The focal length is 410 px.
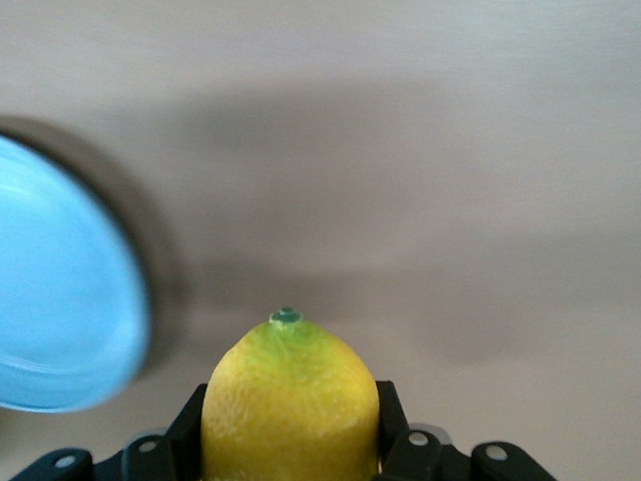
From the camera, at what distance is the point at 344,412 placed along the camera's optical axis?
0.12 m

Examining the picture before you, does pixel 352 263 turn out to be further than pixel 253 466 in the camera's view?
Yes

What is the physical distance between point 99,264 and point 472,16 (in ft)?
0.80

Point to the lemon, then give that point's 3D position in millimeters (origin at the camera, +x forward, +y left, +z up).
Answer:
[289,411], at (113, 9, -47)

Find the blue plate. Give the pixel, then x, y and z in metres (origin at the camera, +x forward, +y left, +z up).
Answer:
(49, 299), at (0.271, 0.180, -0.039)

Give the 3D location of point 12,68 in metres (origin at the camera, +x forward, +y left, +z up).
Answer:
(0.221, 0.165, 0.092)

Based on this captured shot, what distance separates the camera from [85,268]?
0.842 feet

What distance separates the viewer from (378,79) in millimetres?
198

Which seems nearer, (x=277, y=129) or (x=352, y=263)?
(x=277, y=129)

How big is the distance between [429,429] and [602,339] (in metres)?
0.12

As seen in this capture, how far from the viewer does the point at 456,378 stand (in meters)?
0.26

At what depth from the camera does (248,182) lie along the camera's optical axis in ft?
0.75

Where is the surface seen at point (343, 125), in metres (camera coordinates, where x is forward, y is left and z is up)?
(0.208, -0.012, 0.058)

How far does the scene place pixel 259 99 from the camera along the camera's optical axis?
0.21m

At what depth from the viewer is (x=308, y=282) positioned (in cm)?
24.7

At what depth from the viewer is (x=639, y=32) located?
0.17 meters

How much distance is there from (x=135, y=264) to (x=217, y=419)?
0.17m

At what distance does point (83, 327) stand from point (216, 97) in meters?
0.18

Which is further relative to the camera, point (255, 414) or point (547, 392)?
point (547, 392)
